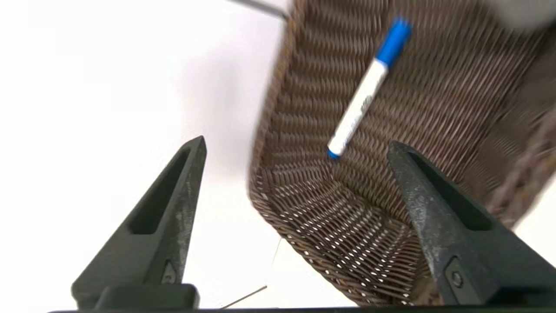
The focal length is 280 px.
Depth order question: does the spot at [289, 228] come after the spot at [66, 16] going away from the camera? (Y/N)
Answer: Y.
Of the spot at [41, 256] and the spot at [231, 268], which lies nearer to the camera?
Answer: The spot at [41, 256].
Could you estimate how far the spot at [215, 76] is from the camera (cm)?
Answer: Approximately 22.7 cm.
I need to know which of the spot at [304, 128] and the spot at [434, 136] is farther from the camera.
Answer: The spot at [304, 128].
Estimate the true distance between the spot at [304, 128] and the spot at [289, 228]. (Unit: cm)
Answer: Approximately 10.3 cm.
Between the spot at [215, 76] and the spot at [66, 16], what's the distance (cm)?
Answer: Approximately 10.0 cm.
